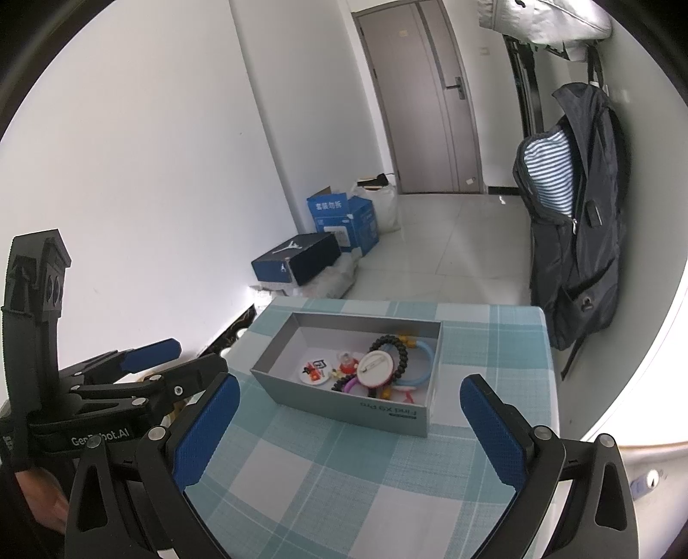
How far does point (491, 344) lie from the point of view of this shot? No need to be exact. 28 centimeters
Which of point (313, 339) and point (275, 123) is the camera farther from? Point (275, 123)
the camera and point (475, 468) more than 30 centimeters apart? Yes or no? No
